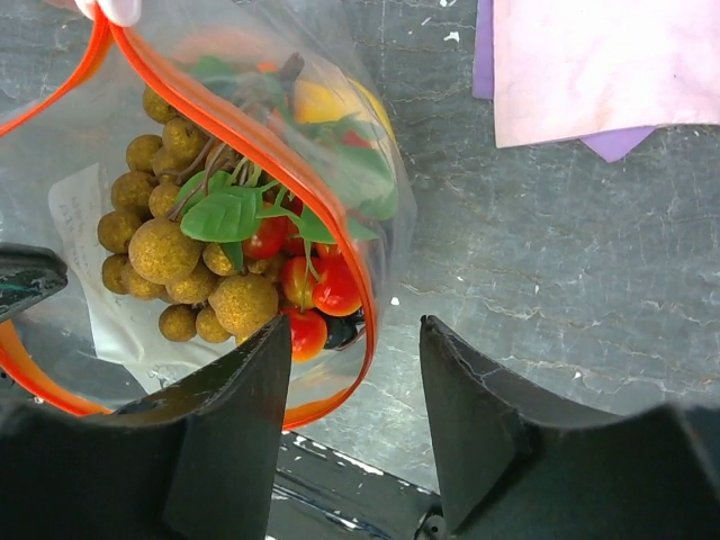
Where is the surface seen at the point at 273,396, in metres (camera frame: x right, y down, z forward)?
(-0.022, 0.032, 0.112)

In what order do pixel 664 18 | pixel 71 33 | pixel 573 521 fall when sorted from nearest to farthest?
pixel 573 521
pixel 664 18
pixel 71 33

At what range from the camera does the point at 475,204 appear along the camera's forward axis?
0.33 m

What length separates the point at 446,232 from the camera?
34.1cm

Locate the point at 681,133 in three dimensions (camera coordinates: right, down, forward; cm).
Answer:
(22.6, -9.7, 30.6)

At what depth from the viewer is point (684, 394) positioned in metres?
0.34

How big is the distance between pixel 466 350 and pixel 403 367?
263 millimetres

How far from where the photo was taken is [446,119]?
32.5 cm

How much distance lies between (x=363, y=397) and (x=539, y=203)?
213 mm

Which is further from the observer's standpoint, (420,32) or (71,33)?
(71,33)

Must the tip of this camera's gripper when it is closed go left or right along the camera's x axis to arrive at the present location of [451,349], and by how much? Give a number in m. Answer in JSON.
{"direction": "right", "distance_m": 0.025}

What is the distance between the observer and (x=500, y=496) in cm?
6.6

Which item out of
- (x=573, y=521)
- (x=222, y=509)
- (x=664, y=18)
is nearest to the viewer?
(x=573, y=521)

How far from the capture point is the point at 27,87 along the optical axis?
14.42 inches

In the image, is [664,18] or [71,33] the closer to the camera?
[664,18]

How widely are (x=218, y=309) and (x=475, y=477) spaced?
0.13 metres

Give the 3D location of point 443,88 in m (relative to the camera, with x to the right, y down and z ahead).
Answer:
(0.062, -0.134, 0.321)

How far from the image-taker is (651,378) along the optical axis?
0.34 meters

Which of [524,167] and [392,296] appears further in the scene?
[392,296]

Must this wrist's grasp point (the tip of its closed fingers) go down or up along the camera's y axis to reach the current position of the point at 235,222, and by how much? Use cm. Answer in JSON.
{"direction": "up", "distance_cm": 3.6}

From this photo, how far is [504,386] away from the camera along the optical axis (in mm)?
87

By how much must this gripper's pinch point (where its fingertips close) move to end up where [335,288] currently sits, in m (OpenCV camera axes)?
(-0.008, -0.010, 0.036)

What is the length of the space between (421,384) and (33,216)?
1.222 ft

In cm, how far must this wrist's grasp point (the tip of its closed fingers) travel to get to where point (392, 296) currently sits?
20.6

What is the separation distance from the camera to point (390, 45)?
0.32 metres

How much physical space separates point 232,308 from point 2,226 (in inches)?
13.68

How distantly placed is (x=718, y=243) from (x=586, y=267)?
0.298 feet
